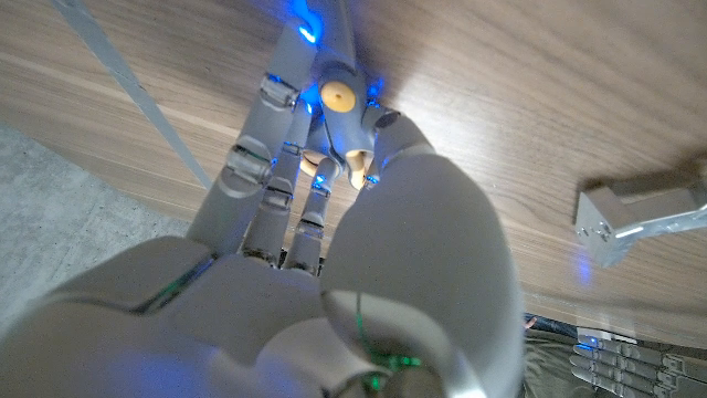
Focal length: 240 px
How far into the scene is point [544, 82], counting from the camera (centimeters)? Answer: Its depth is about 7.7 centimeters.
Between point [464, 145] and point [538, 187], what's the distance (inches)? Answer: My estimate is 1.8 inches.
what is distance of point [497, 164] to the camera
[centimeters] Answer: The camera is 10.9 centimeters from point [497, 164].
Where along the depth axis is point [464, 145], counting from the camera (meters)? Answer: That's 0.105 meters.
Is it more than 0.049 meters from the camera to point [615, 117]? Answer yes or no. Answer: yes
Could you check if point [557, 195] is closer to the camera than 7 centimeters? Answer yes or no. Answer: no
